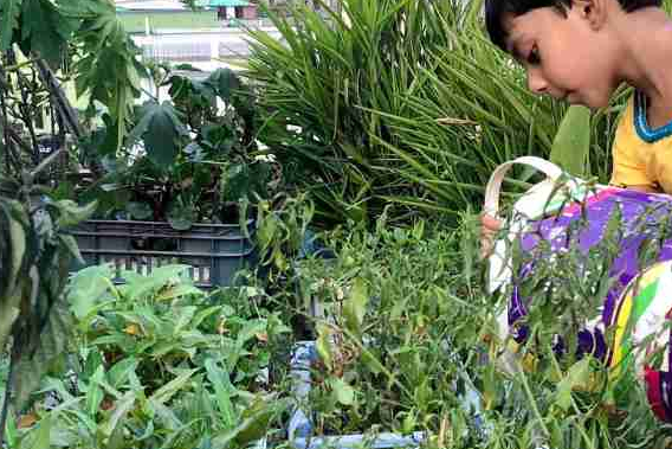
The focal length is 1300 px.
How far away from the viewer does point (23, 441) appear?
179 cm

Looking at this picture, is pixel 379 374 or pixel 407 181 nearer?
pixel 379 374

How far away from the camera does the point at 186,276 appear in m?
2.90

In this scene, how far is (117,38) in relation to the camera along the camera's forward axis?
8.22 feet

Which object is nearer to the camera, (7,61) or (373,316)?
(373,316)

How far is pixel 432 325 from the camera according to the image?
1.67m

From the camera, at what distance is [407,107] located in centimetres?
357

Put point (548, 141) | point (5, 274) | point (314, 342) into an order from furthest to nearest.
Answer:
1. point (548, 141)
2. point (314, 342)
3. point (5, 274)

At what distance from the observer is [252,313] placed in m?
2.76

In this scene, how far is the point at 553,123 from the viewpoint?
3.34m

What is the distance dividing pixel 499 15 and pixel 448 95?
5.42ft

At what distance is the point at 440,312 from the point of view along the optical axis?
5.86 ft

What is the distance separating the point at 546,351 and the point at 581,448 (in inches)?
4.4

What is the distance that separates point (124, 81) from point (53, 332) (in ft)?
5.48

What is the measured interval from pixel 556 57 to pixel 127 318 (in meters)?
1.08

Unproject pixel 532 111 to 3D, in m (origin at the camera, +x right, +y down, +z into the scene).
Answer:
(0.51, -0.29, 3.35)

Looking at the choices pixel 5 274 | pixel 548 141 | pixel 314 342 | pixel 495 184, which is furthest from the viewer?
pixel 548 141

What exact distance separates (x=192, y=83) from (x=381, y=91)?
604 mm

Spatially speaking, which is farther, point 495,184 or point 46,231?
point 495,184

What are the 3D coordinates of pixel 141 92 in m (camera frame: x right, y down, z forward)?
(-0.43, -0.29, 2.94)

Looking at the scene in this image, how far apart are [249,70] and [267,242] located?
1.96m

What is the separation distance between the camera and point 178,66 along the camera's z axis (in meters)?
3.47

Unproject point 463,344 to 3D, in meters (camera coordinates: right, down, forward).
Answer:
(0.15, 0.14, 1.50)
